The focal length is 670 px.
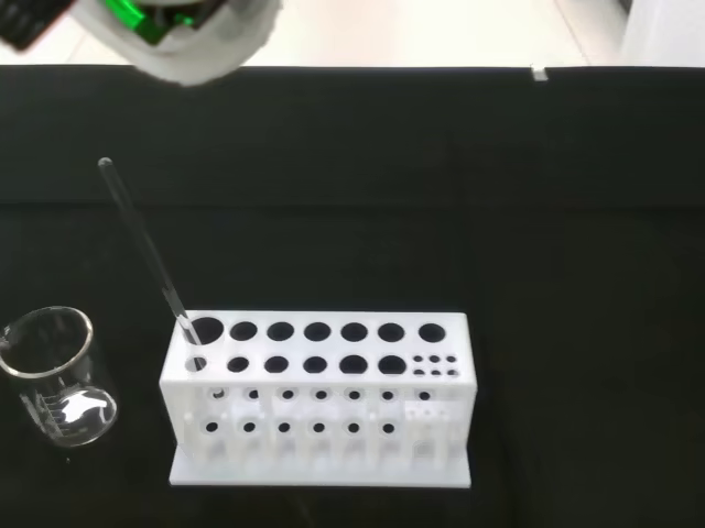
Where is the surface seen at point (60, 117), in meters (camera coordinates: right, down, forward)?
(-0.389, -0.195, 0.897)

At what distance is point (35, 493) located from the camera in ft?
1.683

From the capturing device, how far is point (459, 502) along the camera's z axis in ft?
1.672

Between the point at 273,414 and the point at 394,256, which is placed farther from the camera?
the point at 394,256

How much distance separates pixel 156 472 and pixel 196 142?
46.1cm

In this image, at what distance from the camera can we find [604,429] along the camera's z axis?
21.89 inches

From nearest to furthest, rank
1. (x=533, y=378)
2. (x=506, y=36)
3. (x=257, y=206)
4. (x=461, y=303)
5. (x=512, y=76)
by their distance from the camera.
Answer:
(x=533, y=378), (x=461, y=303), (x=257, y=206), (x=512, y=76), (x=506, y=36)

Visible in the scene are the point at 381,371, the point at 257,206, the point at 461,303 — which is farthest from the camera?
the point at 257,206

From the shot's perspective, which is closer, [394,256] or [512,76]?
[394,256]

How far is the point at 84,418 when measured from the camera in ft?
1.724

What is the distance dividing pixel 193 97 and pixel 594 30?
2.399 m

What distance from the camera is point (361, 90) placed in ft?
3.125

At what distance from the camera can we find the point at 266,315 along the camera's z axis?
0.529 m

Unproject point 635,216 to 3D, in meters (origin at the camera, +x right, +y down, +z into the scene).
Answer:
(0.312, -0.054, 0.756)

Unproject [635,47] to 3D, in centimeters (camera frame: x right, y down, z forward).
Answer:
(62.7, -48.8, 152.5)

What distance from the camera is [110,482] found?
1.706 ft

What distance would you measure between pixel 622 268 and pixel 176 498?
18.88 inches

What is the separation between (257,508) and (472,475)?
16.6cm

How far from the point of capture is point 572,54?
8.730 feet

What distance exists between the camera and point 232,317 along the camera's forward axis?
526 mm

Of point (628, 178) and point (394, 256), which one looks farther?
point (628, 178)

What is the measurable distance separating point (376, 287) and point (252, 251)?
0.457ft
